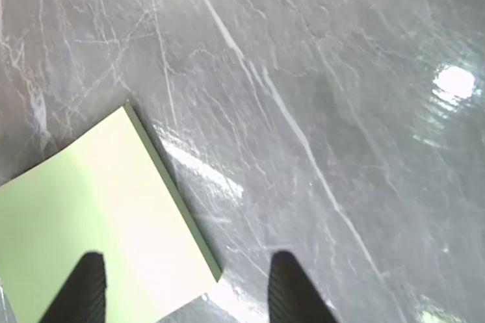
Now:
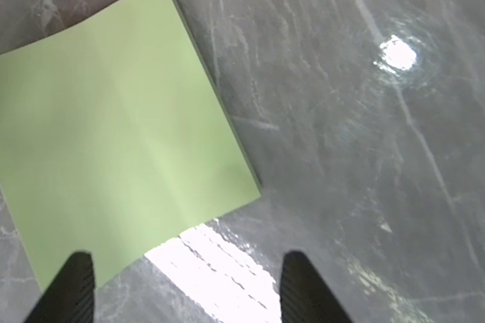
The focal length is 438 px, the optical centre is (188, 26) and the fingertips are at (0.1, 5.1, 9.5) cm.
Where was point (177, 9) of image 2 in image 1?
[139, 130]
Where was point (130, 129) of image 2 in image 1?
[109, 234]
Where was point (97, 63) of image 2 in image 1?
[80, 180]
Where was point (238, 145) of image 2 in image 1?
[197, 242]
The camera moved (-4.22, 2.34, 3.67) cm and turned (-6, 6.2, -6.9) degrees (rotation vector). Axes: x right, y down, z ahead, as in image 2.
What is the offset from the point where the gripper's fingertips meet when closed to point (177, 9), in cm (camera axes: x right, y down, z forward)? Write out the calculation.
Same point in image 1: (139, 130)
Lens distortion: small
Without the rotation = (139, 130) rotated by (6, -6.2, 6.9) degrees = (82, 75)
Disparity in x = 82 - 177 = -95 px
Pixels from centre = 82 - 188 = -106 px
Depth = (focal length * move right - pixels from centre * move ahead) / disparity = (438 * (-4.22) - (-106) * 3.67) / (-95) = (-1848.36 - (-389.02)) / (-95) = -1459.34 / (-95) = 15.4 cm
Right of the camera = (x - centre x) * depth / focal length = (177 - 188) * 15.4 / 438 = -0.4 cm
Down from the camera = (y - centre y) * depth / focal length = (9 - 26) * 15.4 / 438 = -0.6 cm
Offset = (right, down, depth) - fingertips = (-0.4, -0.6, 15.4) - (0.1, 5.1, 9.5) = (-0.5, -5.7, 5.9) cm
Would the fingertips close on that exact spot? no
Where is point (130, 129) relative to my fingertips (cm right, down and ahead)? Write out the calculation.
Same point in image 1: (109, 234)
Lens distortion: small
Without the rotation = (109, 234) rotated by (6, -6.2, 6.9) degrees = (42, 172)
Disparity in x = 42 - 130 = -88 px
Pixels from centre = 42 - 188 = -146 px
Depth = (focal length * move right - pixels from centre * move ahead) / disparity = (438 * (-4.22) - (-146) * 3.67) / (-88) = (-1848.36 - (-535.82)) / (-88) = -1312.54 / (-88) = 14.9 cm
Right of the camera ≈ -2.0 cm
Down from the camera ≈ 3.3 cm
Offset = (right, down, depth) - fingertips = (-2.0, 3.3, 14.9) - (0.1, 5.1, 9.5) = (-2.1, -1.8, 5.4) cm
Would the fingertips close on that exact spot? no
